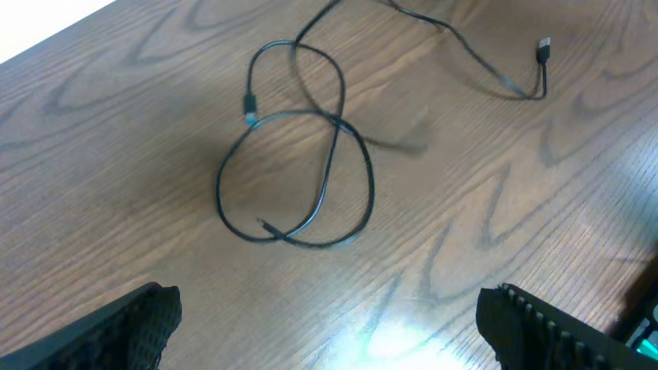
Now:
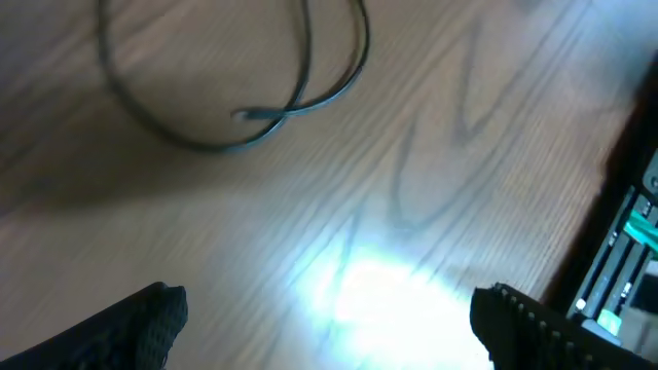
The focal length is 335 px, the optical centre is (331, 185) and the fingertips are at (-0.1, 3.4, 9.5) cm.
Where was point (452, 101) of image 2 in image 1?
[481, 216]
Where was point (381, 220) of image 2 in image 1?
[414, 289]
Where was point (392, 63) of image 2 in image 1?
[439, 183]
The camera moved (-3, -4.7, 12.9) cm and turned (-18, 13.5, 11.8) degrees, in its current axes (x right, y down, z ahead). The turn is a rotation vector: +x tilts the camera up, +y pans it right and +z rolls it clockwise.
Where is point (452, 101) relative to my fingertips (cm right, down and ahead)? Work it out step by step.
In image 1: (481, 216)
Lens distortion: small
Without the rotation = (481, 216) rotated by (18, -13.5, -11.8) degrees = (389, 89)
Disparity in x = 389 - 452 = -63 px
Pixels from centre = 389 - 331 = 58 px
Depth = (focal length * move right - pixels from centre * move ahead) / disparity = (335 * (-3) - 58 * 12.9) / (-63) = (-1005 - 748.2) / (-63) = -1753.2 / (-63) = 27.8 cm
Right of the camera = (x - centre x) * depth / focal length = (452 - 331) * 27.8 / 335 = 10.0 cm
Down from the camera = (y - centre y) * depth / focal length = (101 - 185) * 27.8 / 335 = -7.0 cm
From the fingertips = (right, down, depth) - fingertips = (10.0, -7.0, 27.8) - (-0.1, 3.4, 9.5) = (10.1, -10.4, 18.3) cm
Would closing now pinch that exact spot? no
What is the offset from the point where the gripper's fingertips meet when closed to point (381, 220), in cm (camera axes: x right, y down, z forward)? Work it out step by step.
In image 1: (414, 289)
Lens distortion: small
Without the rotation = (414, 289) rotated by (18, -13.5, -11.8) degrees = (339, 170)
Disparity in y = 170 - 220 = -50 px
Pixels from centre = 170 - 185 = -15 px
Depth = (focal length * move down - pixels from centre * move ahead) / disparity = (335 * (-4.7) - (-15) * 12.9) / (-50) = (-1574.5 - (-193.5)) / (-50) = -1381 / (-50) = 27.6 cm
Right of the camera = (x - centre x) * depth / focal length = (381 - 331) * 27.6 / 335 = 4.1 cm
Down from the camera = (y - centre y) * depth / focal length = (220 - 185) * 27.6 / 335 = 2.9 cm
From the fingertips = (right, down, depth) - fingertips = (4.1, 2.9, 27.6) - (-0.1, 3.4, 9.5) = (4.2, -0.5, 18.1) cm
Would closing now pinch that exact spot? no
